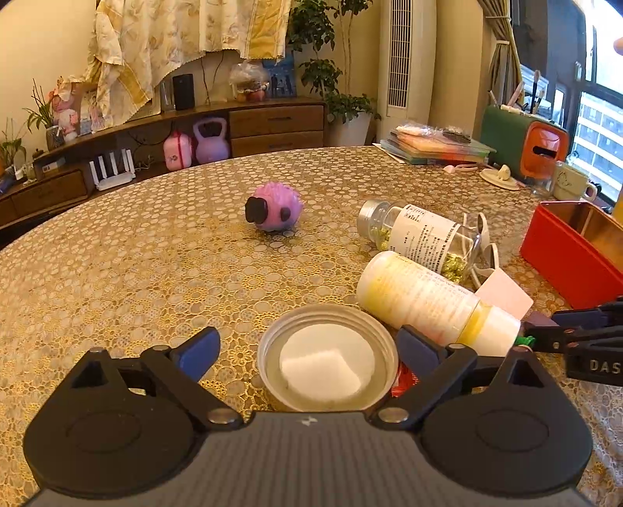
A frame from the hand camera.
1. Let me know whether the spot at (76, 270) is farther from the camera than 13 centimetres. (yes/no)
Yes.
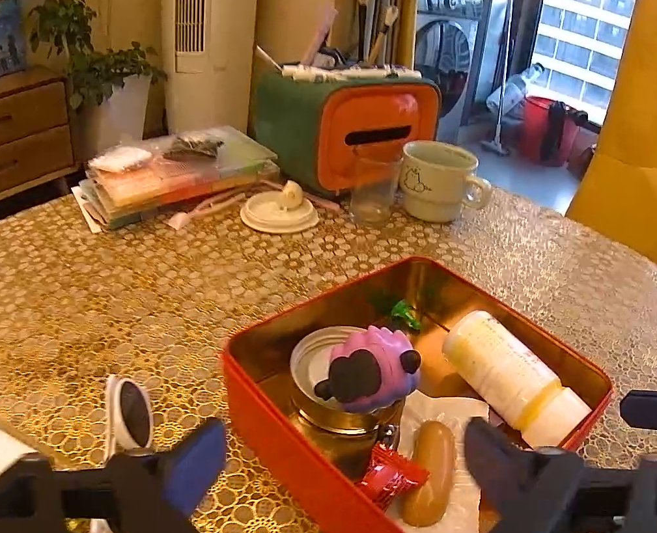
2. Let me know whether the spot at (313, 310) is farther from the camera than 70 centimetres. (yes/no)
No.
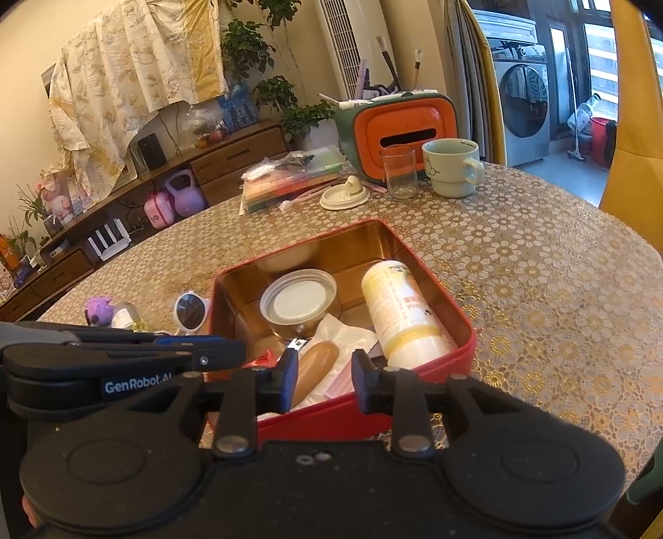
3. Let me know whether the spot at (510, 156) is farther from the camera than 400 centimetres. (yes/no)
No.
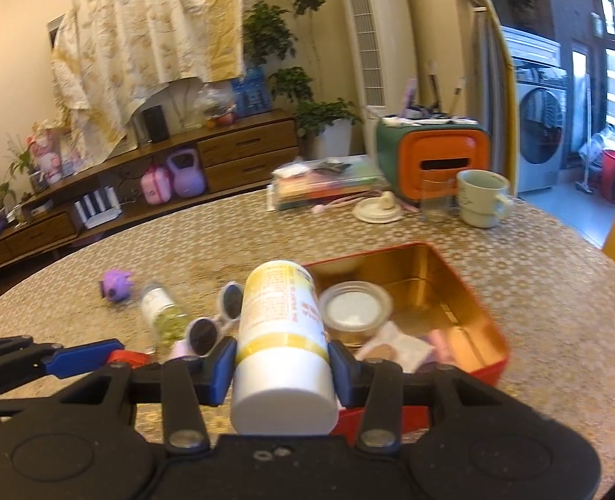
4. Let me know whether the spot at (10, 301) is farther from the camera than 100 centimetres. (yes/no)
No.
